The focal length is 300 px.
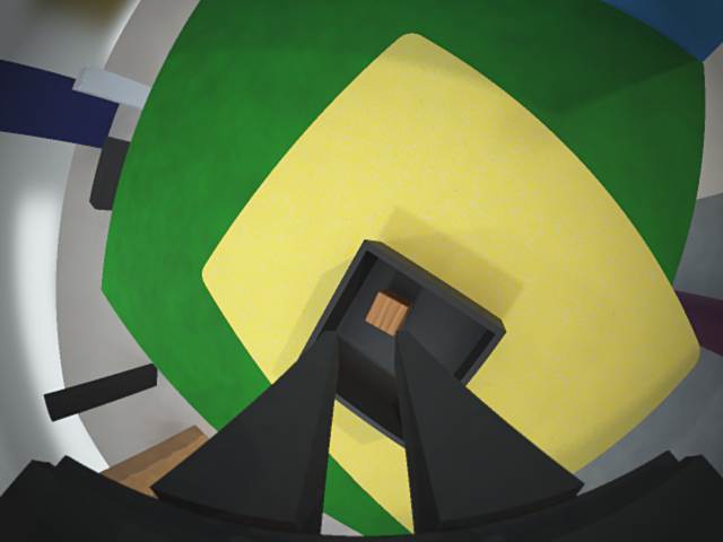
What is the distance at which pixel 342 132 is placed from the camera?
0.983 ft

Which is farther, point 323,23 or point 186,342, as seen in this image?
point 186,342

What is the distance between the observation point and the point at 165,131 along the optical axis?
1.392ft

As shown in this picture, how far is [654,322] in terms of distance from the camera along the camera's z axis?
19.2 cm

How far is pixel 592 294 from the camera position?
0.721ft

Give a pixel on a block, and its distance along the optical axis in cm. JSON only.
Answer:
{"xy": [389, 311], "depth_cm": 25.8}

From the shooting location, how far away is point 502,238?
0.250 meters

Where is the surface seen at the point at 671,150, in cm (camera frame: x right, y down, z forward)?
(32.2, -12.5, 17.3)

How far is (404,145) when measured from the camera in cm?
27.7

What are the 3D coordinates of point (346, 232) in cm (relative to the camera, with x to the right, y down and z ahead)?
(-1.6, -4.0, 30.4)

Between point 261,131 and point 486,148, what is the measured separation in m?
0.269

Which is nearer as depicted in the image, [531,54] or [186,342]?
[531,54]

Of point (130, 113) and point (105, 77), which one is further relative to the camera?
point (130, 113)

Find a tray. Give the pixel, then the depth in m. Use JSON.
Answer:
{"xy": [424, 320], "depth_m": 0.277}

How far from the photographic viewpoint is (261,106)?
0.341m

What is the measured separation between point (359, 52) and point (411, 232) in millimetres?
226

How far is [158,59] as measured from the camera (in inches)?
61.67

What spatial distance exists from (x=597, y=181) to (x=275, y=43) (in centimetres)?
43.7

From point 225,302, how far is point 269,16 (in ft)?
1.454
